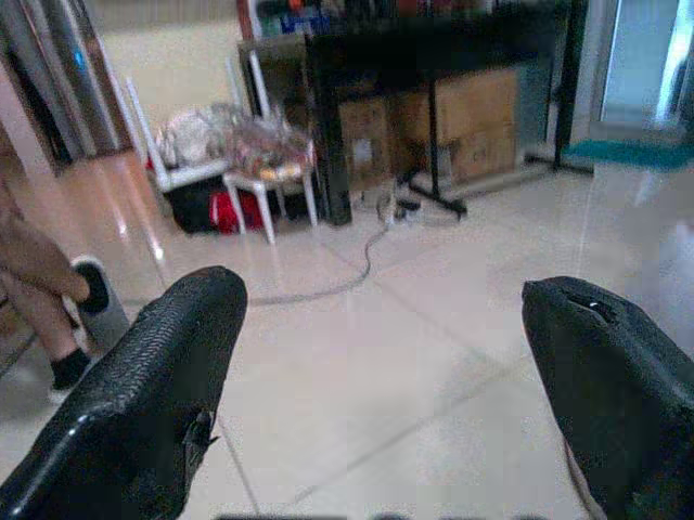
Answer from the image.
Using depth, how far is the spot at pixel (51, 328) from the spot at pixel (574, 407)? 1.222m.
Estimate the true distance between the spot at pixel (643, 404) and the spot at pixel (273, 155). 1.555m.
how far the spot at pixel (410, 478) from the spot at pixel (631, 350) 0.813m.
